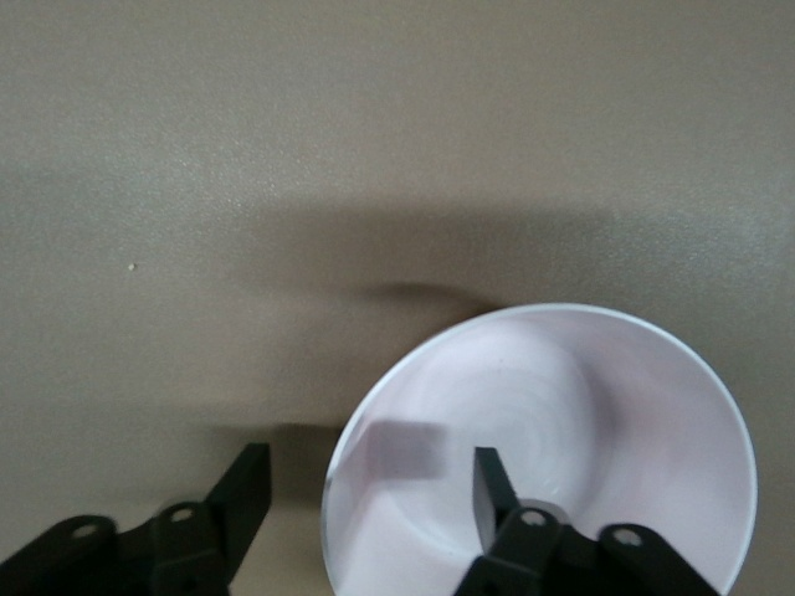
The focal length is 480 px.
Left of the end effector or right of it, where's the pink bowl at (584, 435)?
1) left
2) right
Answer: 2)
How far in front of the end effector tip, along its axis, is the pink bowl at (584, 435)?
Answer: 0.007 metres
